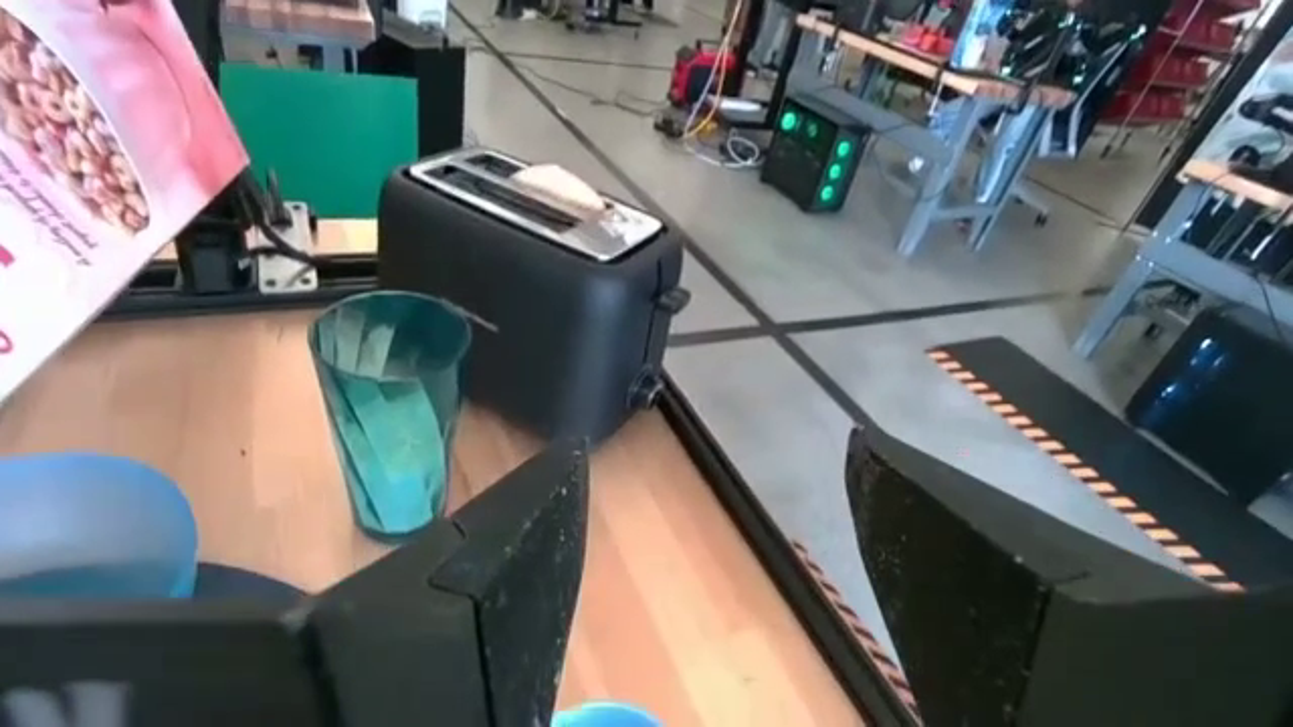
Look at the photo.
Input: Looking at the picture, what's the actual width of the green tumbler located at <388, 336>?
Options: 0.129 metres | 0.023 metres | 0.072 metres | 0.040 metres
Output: 0.072 metres
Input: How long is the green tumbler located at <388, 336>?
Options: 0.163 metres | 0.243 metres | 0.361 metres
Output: 0.163 metres
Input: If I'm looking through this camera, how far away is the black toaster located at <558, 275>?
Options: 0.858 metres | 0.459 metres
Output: 0.459 metres
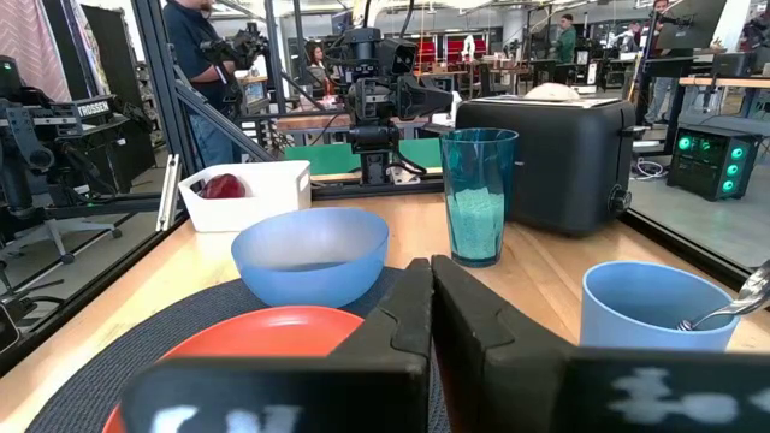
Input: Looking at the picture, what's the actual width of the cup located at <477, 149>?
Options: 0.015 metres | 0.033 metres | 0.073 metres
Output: 0.073 metres
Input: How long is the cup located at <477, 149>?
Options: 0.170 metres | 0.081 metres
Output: 0.170 metres
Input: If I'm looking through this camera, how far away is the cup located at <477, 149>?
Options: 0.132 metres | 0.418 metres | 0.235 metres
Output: 0.418 metres
